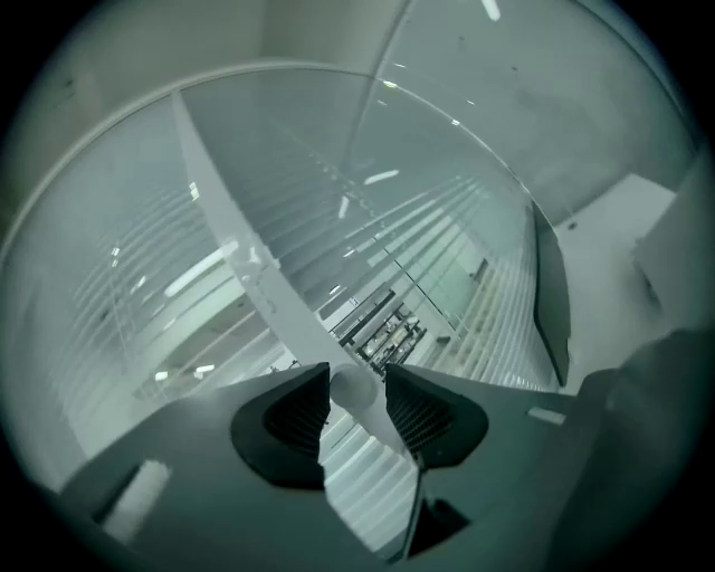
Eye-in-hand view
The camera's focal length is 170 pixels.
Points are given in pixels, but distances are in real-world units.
range the spot at pixel (239, 227) to the spot at pixel (459, 238): 32.7 centimetres
direct distance the spot at pixel (483, 327)–the spot at pixel (423, 194): 25.5 centimetres
Distance (the spot at pixel (473, 339), the spot at pixel (329, 327)): 19.3 centimetres
deeper of the spot at pixel (483, 327) and the spot at pixel (423, 194): The spot at pixel (423, 194)
far object the spot at pixel (239, 227) vs the spot at pixel (473, 339): The spot at pixel (473, 339)
the spot at pixel (459, 238)-the spot at pixel (329, 327) closer to camera: The spot at pixel (329, 327)
the spot at pixel (389, 222) distance from lens: 23.6 centimetres
